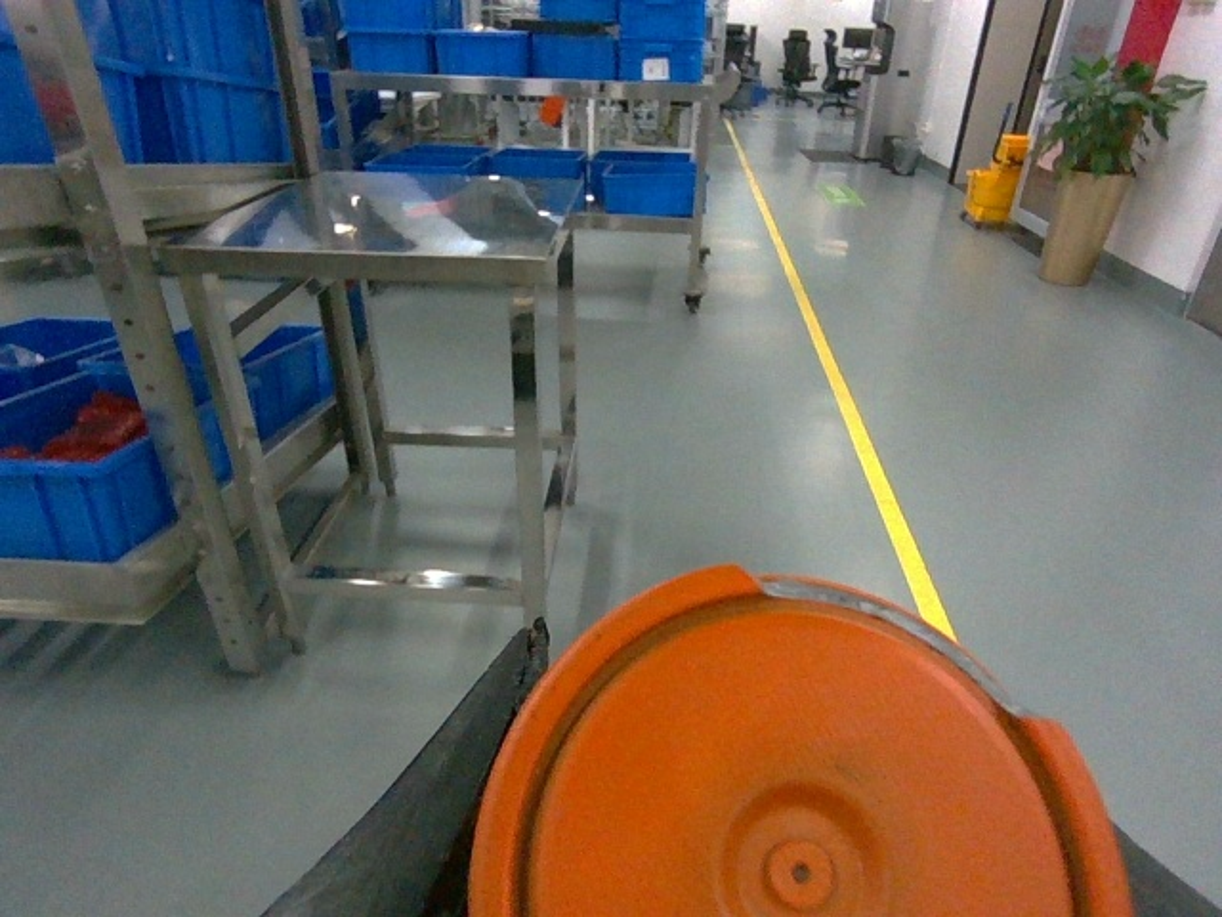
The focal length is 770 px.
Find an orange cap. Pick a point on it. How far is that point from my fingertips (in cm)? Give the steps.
Where the fingertips would meet: at (693, 650), depth ≈ 10.1 cm
Orange cap: at (793, 767), depth ≈ 6.9 cm
Forward = object depth - fingertip depth = 6.9 - 10.1 = -3.2 cm
Right of the fingertips ≈ 0.6 cm
Down from the fingertips ≈ 0.3 cm
Straight-line distance = √(forward² + right² + down²) = √((-3.2)² + 0.6² + 0.3²) = 3.3 cm
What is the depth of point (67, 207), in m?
0.963
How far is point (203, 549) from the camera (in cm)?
126.6
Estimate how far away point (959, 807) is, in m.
0.069
